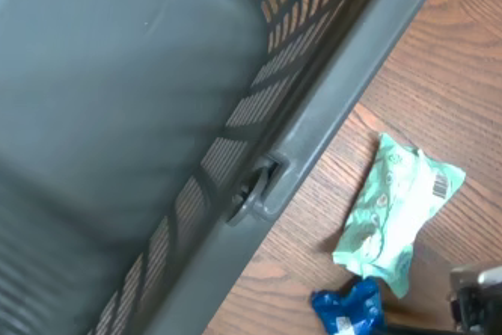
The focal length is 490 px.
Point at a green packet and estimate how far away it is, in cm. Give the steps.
Position in the image: (410, 186)
Edges: (363, 275), (424, 154)
Size in pixels = √((424 - 363)² + (275 - 154)²) = 136 px
Physical size ≈ 11.5 cm
Distance = focal length · physical size / size in pixels = 490 · 11.5 / 136 = 41.4 cm
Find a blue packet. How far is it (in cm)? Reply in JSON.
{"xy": [350, 314], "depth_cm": 41.2}
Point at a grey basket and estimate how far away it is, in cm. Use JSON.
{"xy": [73, 56], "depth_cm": 41.7}
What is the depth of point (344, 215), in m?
0.44
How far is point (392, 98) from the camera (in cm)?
44.0
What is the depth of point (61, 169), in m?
0.42
